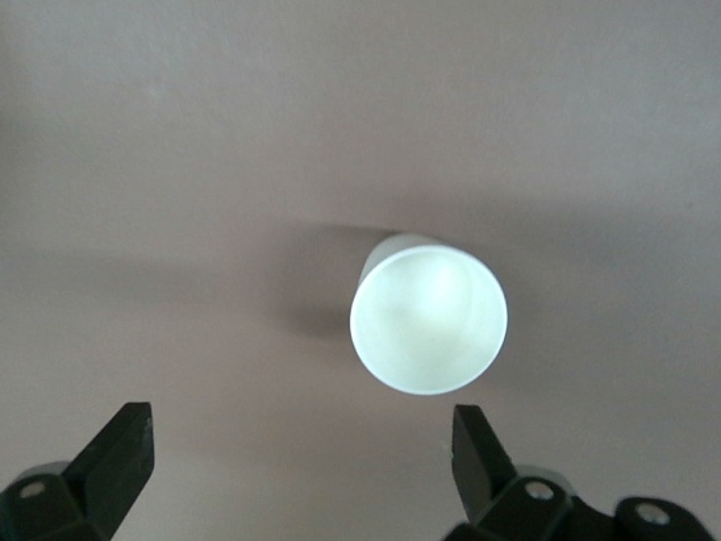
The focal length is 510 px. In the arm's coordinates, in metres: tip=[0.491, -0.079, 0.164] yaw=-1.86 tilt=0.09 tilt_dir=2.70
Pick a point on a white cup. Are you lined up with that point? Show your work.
White cup: at (428, 311)
Spot straight below the gripper: (322, 287)
Error right in the image: about 0.065 m
Error up in the image: about -0.010 m
Image right, in the arm's axes = (cos(yaw), sin(yaw)) = (cos(-1.86), sin(-1.86)) = (-0.285, -0.958)
Image up, in the arm's axes = (-sin(yaw), cos(yaw)) = (0.958, -0.285)
Move = error right * image right + error up * image up = 0.065 * (-0.285, -0.958) + (-0.010) * (0.958, -0.285) = (-0.028, -0.059) m
New position = tip + move = (0.491, -0.079) + (-0.028, -0.059) = (0.463, -0.138) m
Length of the move = sqrt((-0.028)^2 + (-0.059)^2) = 0.065 m
Lined up (within 0.02 m)? 0.065 >= 0.02, so no
